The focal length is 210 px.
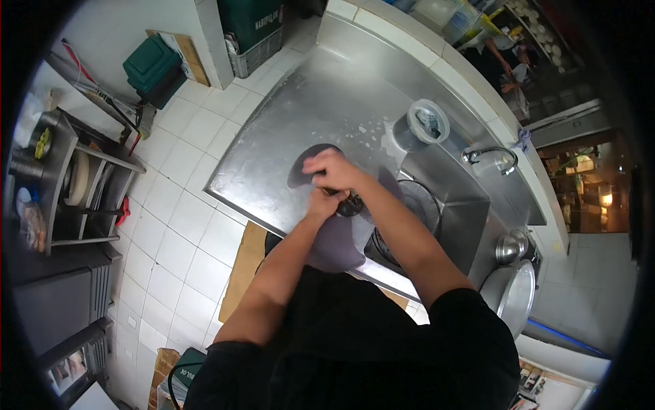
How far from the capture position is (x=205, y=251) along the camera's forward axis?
1.195 meters

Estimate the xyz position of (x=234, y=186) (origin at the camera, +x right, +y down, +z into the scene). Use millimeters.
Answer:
(-247, -85, 537)

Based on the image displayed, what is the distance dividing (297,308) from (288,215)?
1825mm

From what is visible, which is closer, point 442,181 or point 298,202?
point 298,202

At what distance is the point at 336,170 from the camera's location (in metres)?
0.469

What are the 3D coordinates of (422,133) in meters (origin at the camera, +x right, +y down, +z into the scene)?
(0.289, -0.245, 0.532)

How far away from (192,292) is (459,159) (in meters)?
1.698

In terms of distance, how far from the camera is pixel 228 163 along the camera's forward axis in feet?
1.746

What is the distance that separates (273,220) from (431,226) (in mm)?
858

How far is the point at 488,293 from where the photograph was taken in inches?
26.09

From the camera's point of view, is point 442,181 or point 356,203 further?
point 442,181

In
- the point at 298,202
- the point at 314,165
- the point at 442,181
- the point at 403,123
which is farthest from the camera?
the point at 442,181

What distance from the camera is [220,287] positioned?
3.957 ft

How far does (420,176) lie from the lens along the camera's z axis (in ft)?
3.371

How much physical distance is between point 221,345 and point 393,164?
65.2 cm

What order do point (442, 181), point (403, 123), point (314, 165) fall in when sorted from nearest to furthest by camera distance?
point (314, 165) < point (403, 123) < point (442, 181)

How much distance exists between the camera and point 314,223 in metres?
0.478

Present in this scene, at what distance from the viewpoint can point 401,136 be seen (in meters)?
0.641

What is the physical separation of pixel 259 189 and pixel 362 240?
324 mm

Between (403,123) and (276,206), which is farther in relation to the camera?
(403,123)

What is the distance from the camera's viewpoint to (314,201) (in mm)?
511

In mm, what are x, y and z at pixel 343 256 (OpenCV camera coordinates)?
(52, 105, 549)

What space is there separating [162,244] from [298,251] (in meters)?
1.255
